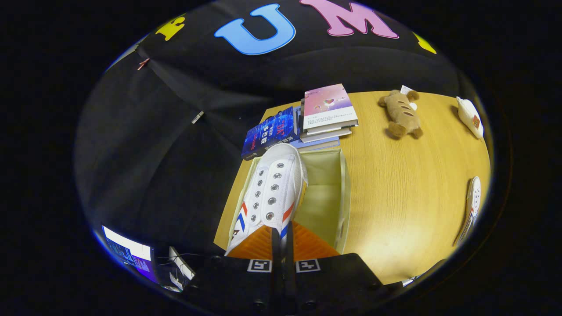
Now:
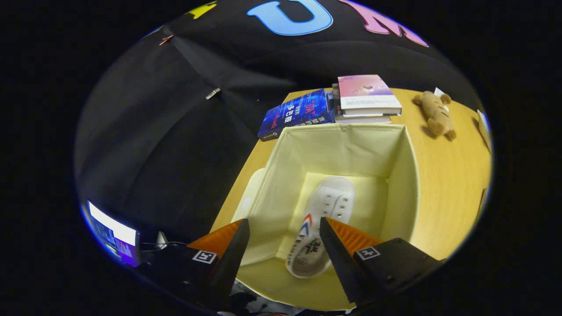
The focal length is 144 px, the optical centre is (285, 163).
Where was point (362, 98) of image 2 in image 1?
[322, 114]
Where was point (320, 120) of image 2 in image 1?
[289, 139]
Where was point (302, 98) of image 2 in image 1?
[275, 118]
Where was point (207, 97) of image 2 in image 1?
[193, 121]
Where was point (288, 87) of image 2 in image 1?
[265, 103]
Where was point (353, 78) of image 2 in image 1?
[318, 91]
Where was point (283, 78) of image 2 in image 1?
[260, 95]
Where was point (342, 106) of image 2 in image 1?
[304, 126]
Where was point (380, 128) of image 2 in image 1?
[322, 152]
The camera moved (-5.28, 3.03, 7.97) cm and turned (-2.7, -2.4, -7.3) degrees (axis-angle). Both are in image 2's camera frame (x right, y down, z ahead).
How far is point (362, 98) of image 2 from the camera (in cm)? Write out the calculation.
Match in image 1: (322, 114)
Lens distortion: too large to triangulate
Depth by eye ≈ 30.0 cm
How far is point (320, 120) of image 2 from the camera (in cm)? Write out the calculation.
Match in image 1: (289, 139)
Lens distortion: too large to triangulate
Depth by eye ≈ 38.4 cm
